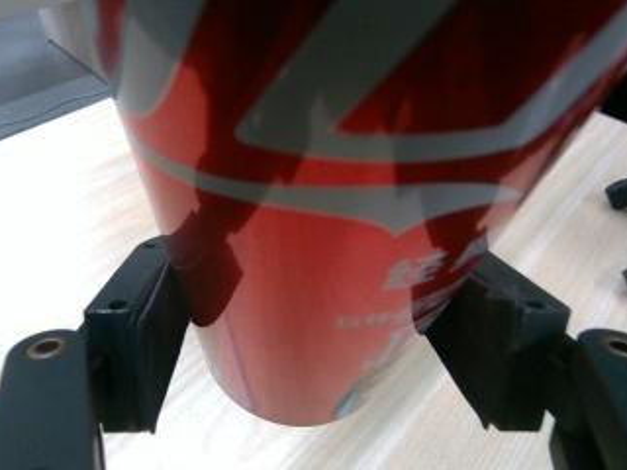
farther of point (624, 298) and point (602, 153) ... Point (602, 153).
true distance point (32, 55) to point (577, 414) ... 214.9 cm.
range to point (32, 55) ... 166.2 cm.
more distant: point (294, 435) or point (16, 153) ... Point (16, 153).
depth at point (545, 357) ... 7.4 cm.
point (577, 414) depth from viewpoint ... 6.8 cm.
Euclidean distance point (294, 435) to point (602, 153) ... 40.8 cm.
